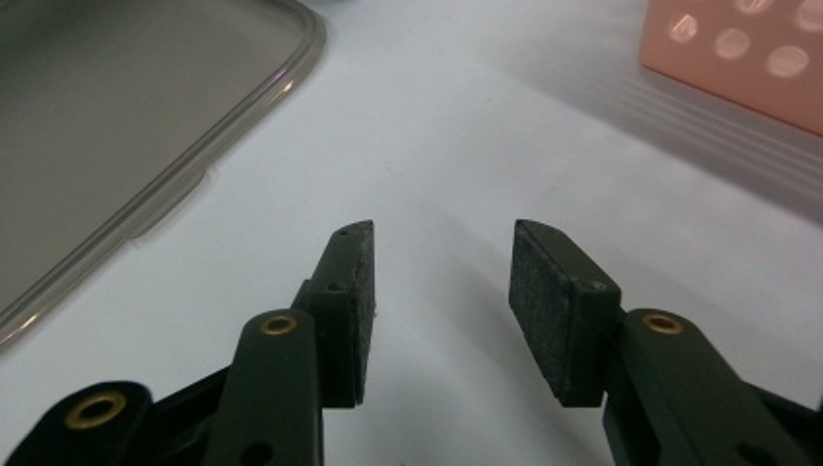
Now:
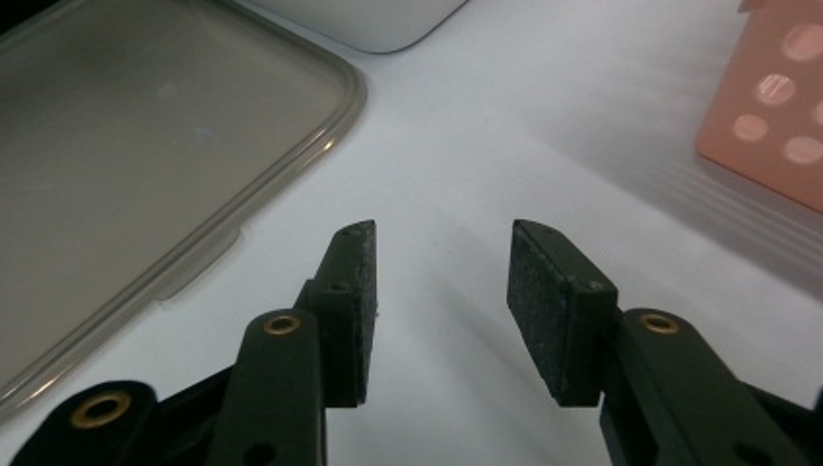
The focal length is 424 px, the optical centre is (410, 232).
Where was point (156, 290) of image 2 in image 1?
[129, 230]
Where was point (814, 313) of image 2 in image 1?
[740, 202]
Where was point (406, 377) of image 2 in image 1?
hidden
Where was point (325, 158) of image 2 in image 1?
[288, 97]
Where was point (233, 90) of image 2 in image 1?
[198, 41]
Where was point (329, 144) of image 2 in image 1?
[288, 86]
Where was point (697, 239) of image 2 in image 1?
[638, 144]
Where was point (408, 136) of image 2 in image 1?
[366, 72]
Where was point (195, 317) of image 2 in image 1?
[166, 252]
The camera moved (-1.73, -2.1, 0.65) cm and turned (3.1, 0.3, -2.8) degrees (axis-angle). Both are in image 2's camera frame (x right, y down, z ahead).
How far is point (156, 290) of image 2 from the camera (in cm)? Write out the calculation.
Same point in image 1: (129, 230)
Lens distortion: small
Without the rotation = (129, 230) rotated by (-3.1, -0.3, 2.8) degrees = (126, 239)
Shift in y = 239 − 290 = -51 px
Pixels from centre = 239 − 232 = 7 px
Depth = (focal length × move down − pixels from centre × move ahead) ÷ shift = (424 × (-2.1) − 7 × 0.65) ÷ (-51) = (-890.4 − 4.55) ÷ (-51) = -894.95 ÷ (-51) = 17.5 cm
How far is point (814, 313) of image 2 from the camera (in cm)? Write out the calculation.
Same point in image 1: (740, 202)
Lens distortion: small
Without the rotation = (740, 202) rotated by (-3.1, -0.3, 2.8) degrees = (737, 241)
Shift in x = 737 − 814 = -77 px
Pixels from centre = 737 − 410 = 327 px
Depth = (focal length × move right − pixels from centre × move ahead) ÷ shift = (424 × (-1.73) − 327 × 0.65) ÷ (-77) = (-733.52 − 212.55) ÷ (-77) = -946.07 ÷ (-77) = 12.3 cm
